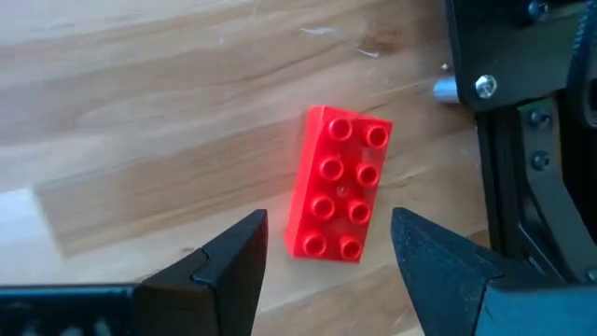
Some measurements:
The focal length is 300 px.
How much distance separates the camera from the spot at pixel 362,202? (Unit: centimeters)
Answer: 13.2 centimeters
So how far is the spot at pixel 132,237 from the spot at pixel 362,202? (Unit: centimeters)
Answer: 10.0 centimeters
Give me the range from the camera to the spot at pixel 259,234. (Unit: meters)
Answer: 0.089 meters
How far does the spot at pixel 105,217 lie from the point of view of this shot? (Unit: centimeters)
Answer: 12.6 centimeters
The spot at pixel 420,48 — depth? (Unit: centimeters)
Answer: 14.8 centimeters
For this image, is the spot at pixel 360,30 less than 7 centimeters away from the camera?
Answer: No
